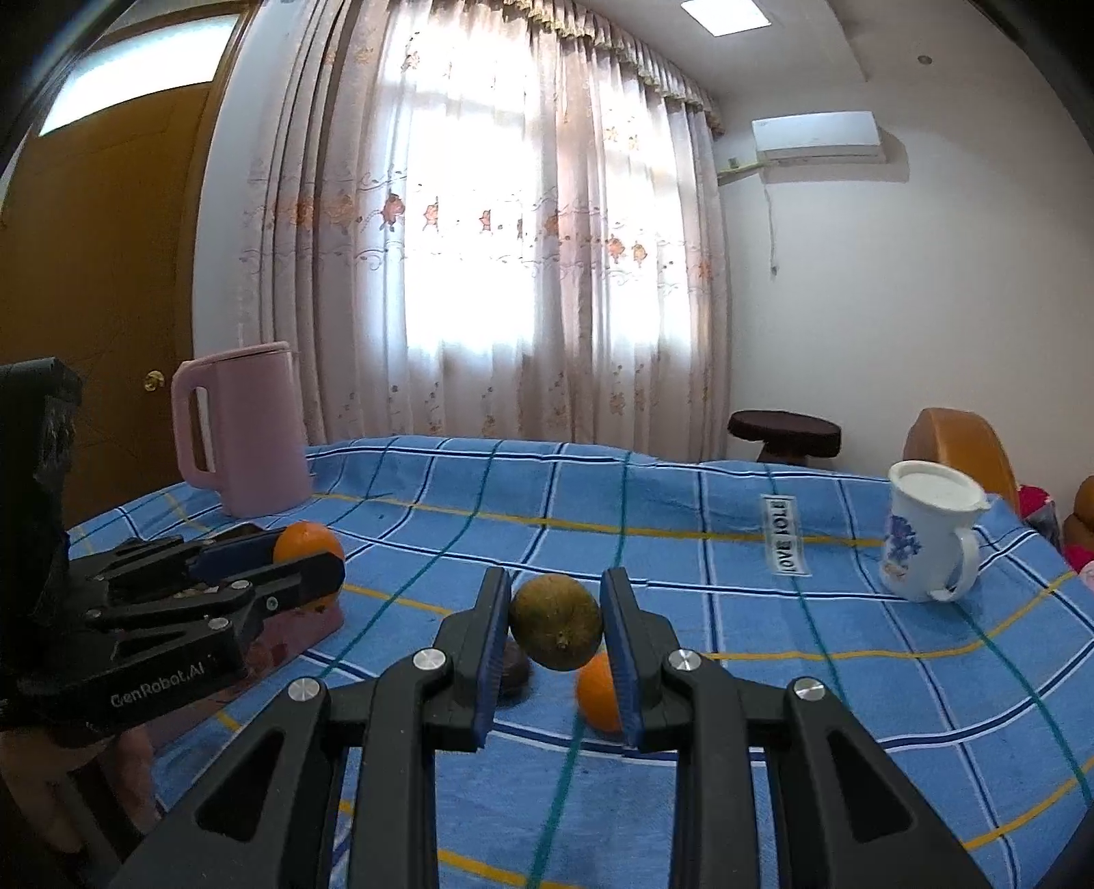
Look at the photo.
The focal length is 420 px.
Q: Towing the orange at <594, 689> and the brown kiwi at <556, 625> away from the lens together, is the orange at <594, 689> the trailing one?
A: no
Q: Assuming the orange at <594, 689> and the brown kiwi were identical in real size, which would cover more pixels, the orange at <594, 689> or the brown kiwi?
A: the brown kiwi
